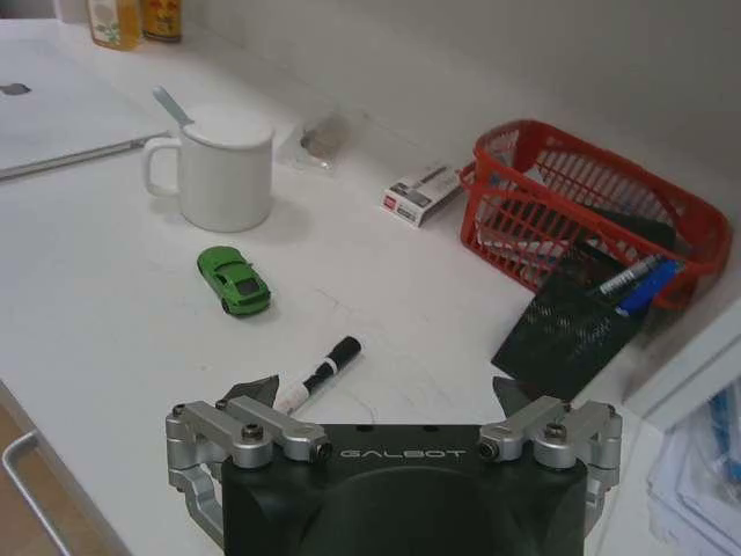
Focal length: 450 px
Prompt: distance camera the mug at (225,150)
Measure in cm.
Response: Around 39.4 centimeters

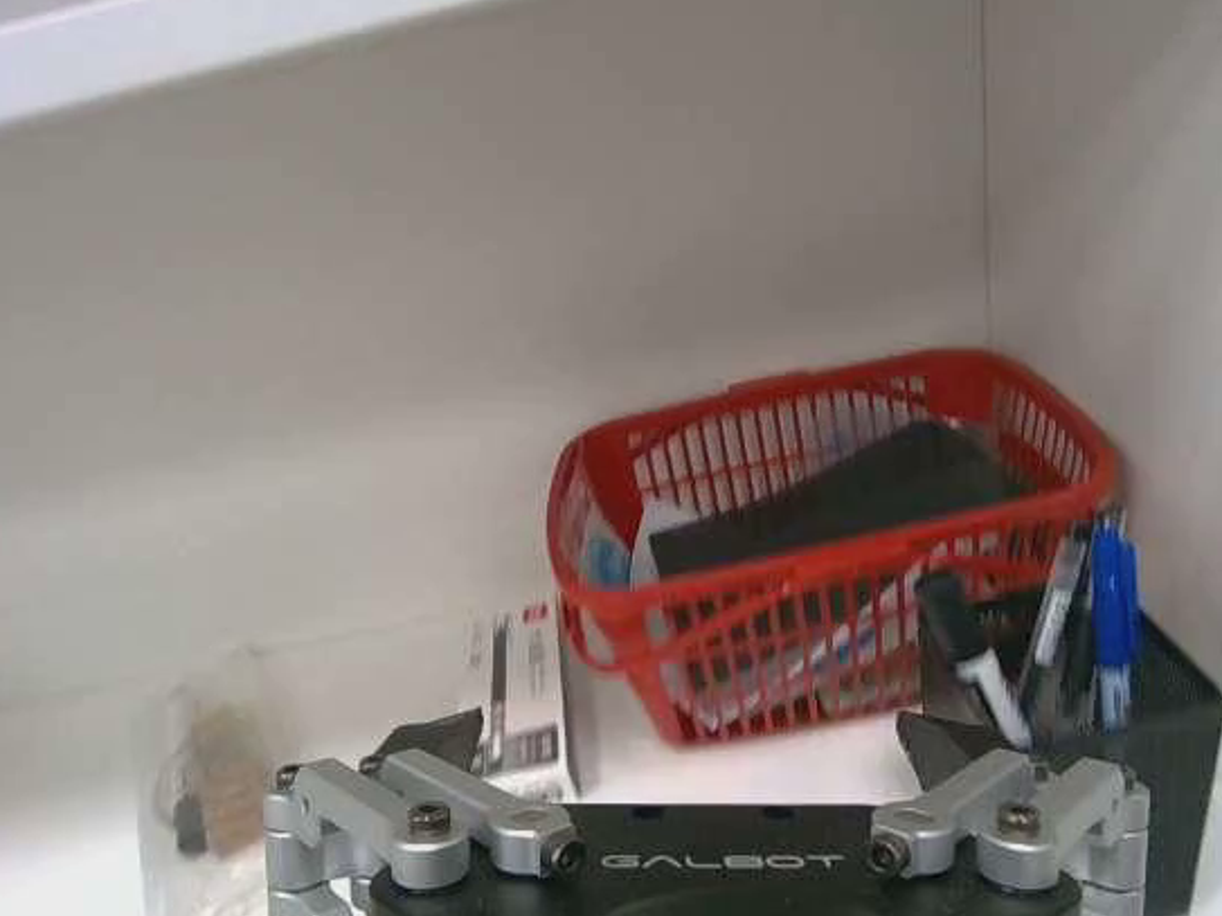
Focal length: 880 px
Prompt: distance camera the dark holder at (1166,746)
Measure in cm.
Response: Around 27.2 centimeters

